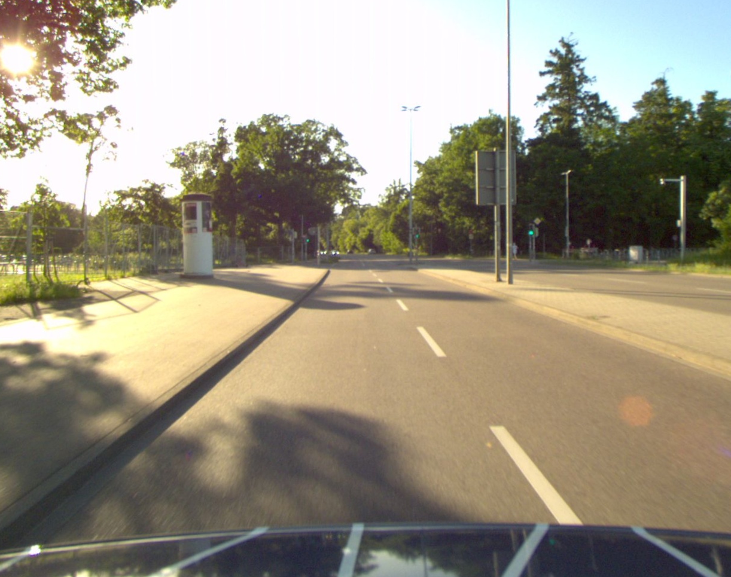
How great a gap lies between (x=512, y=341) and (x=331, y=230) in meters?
60.1

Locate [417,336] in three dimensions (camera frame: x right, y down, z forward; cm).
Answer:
(102, 92, 1083)

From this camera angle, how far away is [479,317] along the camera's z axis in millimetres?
13472

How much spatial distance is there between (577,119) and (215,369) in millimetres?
66946

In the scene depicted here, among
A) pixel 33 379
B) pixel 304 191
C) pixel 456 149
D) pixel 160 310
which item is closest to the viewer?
pixel 33 379

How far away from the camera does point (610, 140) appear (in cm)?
6323

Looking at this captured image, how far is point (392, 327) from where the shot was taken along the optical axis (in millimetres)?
12241

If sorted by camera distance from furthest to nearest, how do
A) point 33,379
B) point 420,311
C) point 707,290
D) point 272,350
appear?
point 707,290 → point 420,311 → point 272,350 → point 33,379

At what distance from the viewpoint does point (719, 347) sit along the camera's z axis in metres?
8.14

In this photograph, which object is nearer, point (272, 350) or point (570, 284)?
point (272, 350)

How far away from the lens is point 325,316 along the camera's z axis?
45.6 ft

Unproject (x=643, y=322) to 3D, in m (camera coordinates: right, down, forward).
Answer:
(5.41, 0.63, 10.78)

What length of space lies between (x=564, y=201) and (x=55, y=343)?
58931 mm

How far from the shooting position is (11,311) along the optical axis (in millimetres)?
13000

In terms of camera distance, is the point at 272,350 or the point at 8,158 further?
the point at 8,158

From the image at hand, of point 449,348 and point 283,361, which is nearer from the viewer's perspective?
point 283,361

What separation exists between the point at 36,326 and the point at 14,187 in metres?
78.2

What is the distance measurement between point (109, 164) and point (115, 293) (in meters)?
63.9

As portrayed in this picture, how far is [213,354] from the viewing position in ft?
27.7

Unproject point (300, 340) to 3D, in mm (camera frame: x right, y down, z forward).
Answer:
(-1241, 960, 10348)

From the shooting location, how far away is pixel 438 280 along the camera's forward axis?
1107 inches

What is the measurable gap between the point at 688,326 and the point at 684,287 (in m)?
11.8

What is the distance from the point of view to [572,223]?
6613 cm
